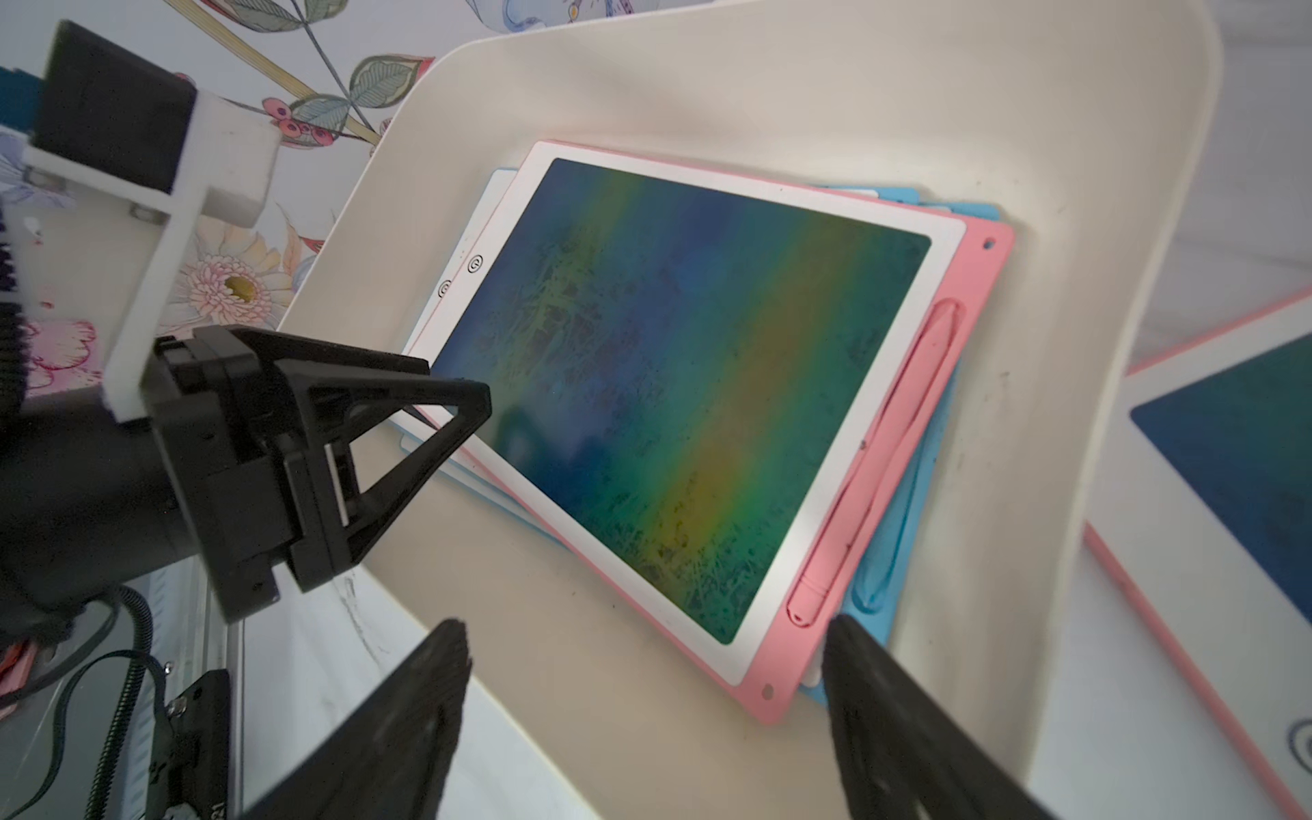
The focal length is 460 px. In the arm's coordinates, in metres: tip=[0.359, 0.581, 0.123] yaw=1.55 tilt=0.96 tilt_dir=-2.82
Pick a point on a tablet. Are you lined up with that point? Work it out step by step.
Tablet: pixel (685, 317)
Spot straight below the gripper: (738, 639)
Error right in the picture ≈ -0.010 m
Error up in the picture ≈ 0.118 m
Picture right, in the arm's axes = (cos(yaw), sin(yaw)) = (cos(1.55), sin(1.55)) = (0.021, 1.000)
Picture up, in the arm's axes = (-sin(yaw), cos(yaw)) = (-1.000, 0.021)
Move = error right × picture right + error up × picture up = -0.010 × (0.021, 1.000) + 0.118 × (-1.000, 0.021) = (-0.118, -0.008) m
Target = tip + move = (0.359, 0.581) + (-0.118, -0.008) = (0.241, 0.573) m
Distance to move = √((-0.118)² + (-0.008)²) = 0.118 m
Lined up (within 0.02 m)? 0.118 ≥ 0.02, so no
